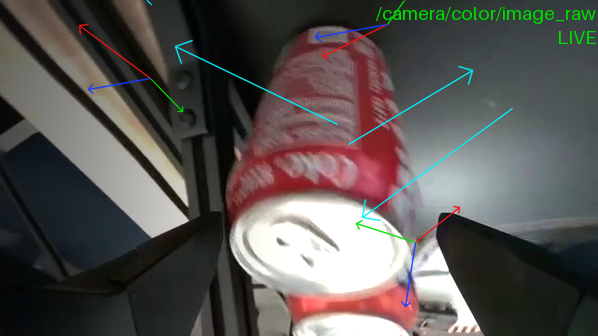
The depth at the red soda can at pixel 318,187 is 8 cm.
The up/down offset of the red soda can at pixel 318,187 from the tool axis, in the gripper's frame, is 2 cm up.
